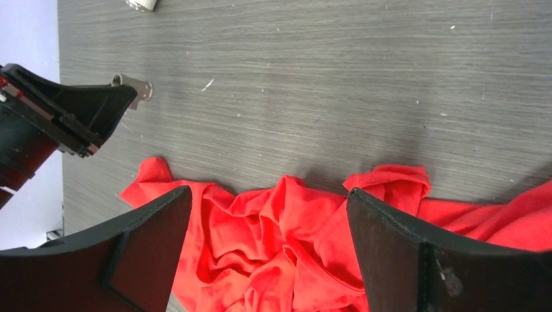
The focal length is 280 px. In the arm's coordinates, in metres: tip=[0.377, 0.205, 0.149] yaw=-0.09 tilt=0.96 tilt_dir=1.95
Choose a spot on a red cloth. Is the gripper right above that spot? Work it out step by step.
Red cloth: pixel (269, 259)
Going straight down, the gripper lands at: (348, 172)
Gap right in the image ≈ -0.069 m
Gap up in the image ≈ -0.089 m
Image right, in the arm's axes = (cos(yaw), sin(yaw)) = (cos(-0.09), sin(-0.09)) = (0.996, -0.090)
Image up, in the arm's axes = (-sin(yaw), cos(yaw)) = (0.090, 0.996)
Move = gap right · image right + gap up · image up = -0.069 · (0.996, -0.090) + (-0.089) · (0.090, 0.996) = (-0.077, -0.082) m
New position = tip + move = (0.377, 0.205) + (-0.077, -0.082) = (0.300, 0.123) m
Distance to move = √((-0.077)² + (-0.082)²) = 0.112 m
Lined up (within 0.02 m)? 0.112 ≥ 0.02, so no
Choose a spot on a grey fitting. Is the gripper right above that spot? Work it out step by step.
Grey fitting: pixel (142, 86)
Going straight down, the gripper lands at: (348, 172)
Gap right in the image ≈ -0.249 m
Gap up in the image ≈ 0.100 m
Image right, in the arm's axes = (cos(yaw), sin(yaw)) = (cos(-0.09), sin(-0.09)) = (0.996, -0.090)
Image up, in the arm's axes = (-sin(yaw), cos(yaw)) = (0.090, 0.996)
Move = gap right · image right + gap up · image up = -0.249 · (0.996, -0.090) + 0.100 · (0.090, 0.996) = (-0.239, 0.122) m
New position = tip + move = (0.377, 0.205) + (-0.239, 0.122) = (0.138, 0.327) m
Distance to move = √((-0.239)² + 0.122²) = 0.268 m
Lined up (within 0.02 m)? 0.268 ≥ 0.02, so no
